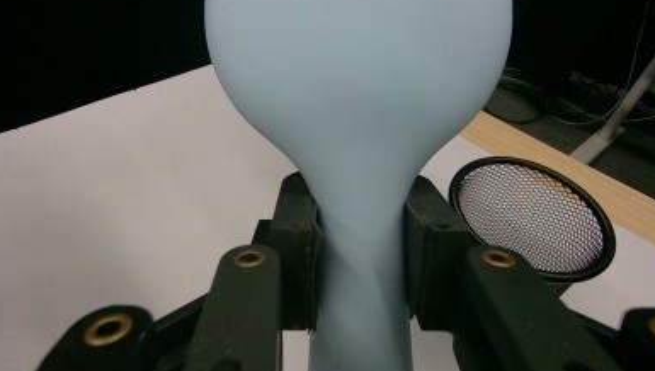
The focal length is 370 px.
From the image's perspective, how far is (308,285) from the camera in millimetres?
75

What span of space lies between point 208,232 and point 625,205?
0.417 metres

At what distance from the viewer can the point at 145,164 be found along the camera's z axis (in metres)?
0.359

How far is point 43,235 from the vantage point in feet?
0.972

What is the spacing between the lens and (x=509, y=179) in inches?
9.70

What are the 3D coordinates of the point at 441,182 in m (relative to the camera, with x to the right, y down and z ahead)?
(0.112, -0.003, 0.364)

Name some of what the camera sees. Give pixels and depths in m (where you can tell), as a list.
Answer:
- hairbrush (363, 85): 0.074 m
- mesh cup (529, 218)

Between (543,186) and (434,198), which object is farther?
(543,186)

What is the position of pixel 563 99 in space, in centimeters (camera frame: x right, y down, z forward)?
(106.8, -38.9, 166.8)

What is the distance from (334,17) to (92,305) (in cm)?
27.8

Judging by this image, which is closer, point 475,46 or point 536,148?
point 475,46

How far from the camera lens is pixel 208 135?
395 millimetres

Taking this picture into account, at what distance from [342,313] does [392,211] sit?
0.025 meters

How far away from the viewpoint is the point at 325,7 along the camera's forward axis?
69mm

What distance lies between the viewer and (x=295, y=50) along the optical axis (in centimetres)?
7.2

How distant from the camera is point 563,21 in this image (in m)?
1.345

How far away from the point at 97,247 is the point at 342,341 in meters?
0.281

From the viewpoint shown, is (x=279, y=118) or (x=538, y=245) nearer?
(x=279, y=118)
